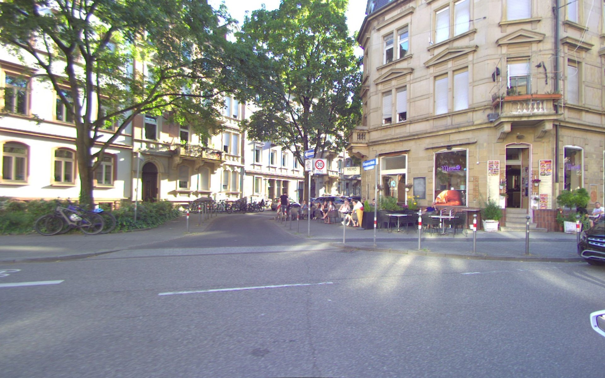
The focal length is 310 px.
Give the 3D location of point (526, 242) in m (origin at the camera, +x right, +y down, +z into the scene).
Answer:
(7.31, 1.62, 10.22)

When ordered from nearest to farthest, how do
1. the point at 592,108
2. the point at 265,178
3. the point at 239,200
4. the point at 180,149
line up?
the point at 592,108
the point at 180,149
the point at 239,200
the point at 265,178

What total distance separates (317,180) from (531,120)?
33.7 metres

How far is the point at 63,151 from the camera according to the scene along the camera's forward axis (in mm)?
20591

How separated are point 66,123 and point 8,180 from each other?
4.58 m

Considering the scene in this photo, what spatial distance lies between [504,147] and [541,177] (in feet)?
12.2

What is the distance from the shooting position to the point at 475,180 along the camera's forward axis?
14.7m

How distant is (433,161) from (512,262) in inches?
388

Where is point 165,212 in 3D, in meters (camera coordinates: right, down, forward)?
(-7.25, 1.04, 16.19)

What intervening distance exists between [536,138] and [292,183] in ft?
97.6

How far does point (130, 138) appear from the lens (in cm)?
2356

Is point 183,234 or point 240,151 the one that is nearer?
point 183,234

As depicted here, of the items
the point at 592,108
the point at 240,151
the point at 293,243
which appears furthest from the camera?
the point at 240,151

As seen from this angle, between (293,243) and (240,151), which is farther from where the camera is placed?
(240,151)

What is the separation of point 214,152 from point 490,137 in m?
22.8

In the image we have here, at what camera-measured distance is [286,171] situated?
3993 cm

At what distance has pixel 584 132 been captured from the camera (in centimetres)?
1479

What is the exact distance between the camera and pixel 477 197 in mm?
14640

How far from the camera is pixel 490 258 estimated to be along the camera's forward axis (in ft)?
26.9

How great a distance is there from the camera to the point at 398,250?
9.20m

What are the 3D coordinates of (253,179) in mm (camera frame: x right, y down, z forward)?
(-5720, -1280, 34779)

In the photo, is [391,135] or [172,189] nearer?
[391,135]

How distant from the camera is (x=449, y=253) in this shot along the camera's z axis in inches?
342
